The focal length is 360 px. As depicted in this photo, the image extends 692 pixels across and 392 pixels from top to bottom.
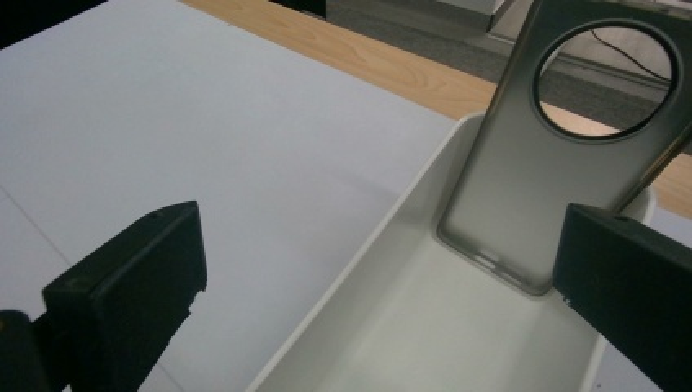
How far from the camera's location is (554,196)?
0.20m

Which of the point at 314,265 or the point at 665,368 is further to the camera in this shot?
the point at 314,265

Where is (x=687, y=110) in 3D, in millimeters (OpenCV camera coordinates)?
(140, -35, 144)

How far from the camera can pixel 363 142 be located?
12.73 inches

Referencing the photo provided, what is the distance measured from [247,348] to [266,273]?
2.01 inches

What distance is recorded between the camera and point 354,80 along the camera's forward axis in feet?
1.23

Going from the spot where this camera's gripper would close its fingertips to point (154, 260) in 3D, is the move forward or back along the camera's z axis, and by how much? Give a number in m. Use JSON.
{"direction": "back", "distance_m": 0.044}

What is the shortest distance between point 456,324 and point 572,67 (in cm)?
154.3

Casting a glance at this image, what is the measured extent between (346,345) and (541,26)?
0.643 feet

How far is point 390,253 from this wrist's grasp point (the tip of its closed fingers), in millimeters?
90

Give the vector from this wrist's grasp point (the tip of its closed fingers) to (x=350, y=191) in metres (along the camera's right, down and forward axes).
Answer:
(-0.005, -0.009, 0.180)

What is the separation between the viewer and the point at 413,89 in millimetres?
396

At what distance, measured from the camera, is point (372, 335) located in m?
0.22

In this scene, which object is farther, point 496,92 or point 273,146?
point 273,146

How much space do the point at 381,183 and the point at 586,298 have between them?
21.7 cm

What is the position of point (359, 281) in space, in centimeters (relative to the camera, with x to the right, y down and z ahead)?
(0.7, 4.1, 16.8)

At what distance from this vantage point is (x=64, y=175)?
31.7 centimetres

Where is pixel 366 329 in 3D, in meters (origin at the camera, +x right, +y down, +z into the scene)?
(0.013, 0.084, 0.221)

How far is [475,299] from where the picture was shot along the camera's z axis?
0.23 meters

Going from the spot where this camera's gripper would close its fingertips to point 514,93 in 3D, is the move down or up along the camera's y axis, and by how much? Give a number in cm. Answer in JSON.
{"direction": "up", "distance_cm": 5.8}

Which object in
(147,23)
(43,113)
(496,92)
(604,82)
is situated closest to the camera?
(496,92)

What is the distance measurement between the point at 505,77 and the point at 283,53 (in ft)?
0.98

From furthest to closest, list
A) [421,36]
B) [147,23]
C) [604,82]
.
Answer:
[421,36] → [604,82] → [147,23]

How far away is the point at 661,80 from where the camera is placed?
132.3 cm

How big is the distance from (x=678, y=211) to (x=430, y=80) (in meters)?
0.26

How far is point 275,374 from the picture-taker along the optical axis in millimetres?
132
